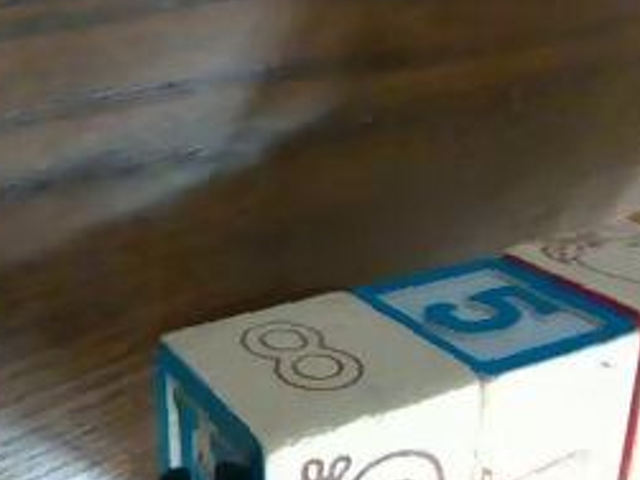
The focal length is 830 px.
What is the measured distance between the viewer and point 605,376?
118 mm

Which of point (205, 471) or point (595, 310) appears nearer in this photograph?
point (205, 471)

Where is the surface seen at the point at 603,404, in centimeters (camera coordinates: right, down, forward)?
(3.8, 2.2, 11.9)

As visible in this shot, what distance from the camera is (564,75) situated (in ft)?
0.551

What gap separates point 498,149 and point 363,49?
1.72 inches

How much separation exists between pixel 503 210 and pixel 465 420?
6.9 centimetres

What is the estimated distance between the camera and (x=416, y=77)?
137 millimetres

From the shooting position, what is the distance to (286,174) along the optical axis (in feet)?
0.400

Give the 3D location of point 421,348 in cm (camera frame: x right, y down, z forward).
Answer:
(1.3, 1.4, 11.2)

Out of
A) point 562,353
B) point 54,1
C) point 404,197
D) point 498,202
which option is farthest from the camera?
point 498,202

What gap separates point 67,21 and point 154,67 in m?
0.013

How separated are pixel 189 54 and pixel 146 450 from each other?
0.056 meters

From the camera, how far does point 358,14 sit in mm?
123

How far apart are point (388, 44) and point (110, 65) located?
4.9 centimetres

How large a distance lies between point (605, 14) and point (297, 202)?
0.086 metres

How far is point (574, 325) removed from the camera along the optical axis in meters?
0.120

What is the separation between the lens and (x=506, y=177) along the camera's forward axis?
163 millimetres

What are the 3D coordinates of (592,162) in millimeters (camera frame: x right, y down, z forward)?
(57, -17, 185)

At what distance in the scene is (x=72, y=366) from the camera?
105 mm

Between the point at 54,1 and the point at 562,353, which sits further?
the point at 562,353

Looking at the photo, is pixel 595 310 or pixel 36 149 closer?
pixel 36 149

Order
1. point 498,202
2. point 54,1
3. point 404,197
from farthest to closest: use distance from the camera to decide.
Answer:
point 498,202 → point 404,197 → point 54,1

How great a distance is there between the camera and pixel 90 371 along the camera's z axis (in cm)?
10.7
